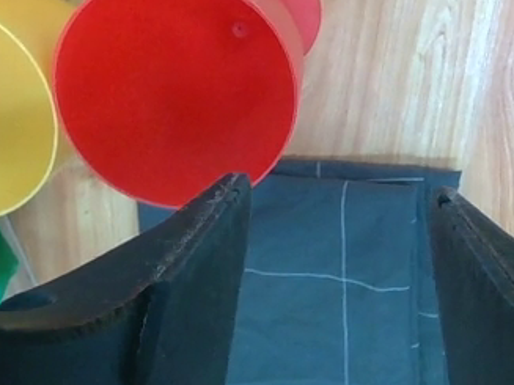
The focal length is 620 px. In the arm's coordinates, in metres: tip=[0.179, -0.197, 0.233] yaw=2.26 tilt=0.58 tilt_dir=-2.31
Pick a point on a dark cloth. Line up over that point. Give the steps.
Dark cloth: pixel (337, 376)
Where the gripper would land: (376, 38)
Error right in the image ≈ -0.017 m
Error up in the image ≈ -0.225 m
Image right, in the arm's axes = (cos(yaw), sin(yaw)) = (cos(2.26), sin(2.26)) = (-0.636, 0.772)
Image up, in the arm's axes = (-sin(yaw), cos(yaw)) = (-0.772, -0.636)
Move = error right × image right + error up × image up = -0.017 × (-0.636, 0.772) + (-0.225) × (-0.772, -0.636) = (0.185, 0.130) m
New position = tip + move = (0.179, -0.197) + (0.185, 0.130) = (0.364, -0.067) m
Distance to move = √(0.185² + 0.130²) = 0.226 m
Lined up before the move (within 0.02 m)? 0.226 ≥ 0.02, so no
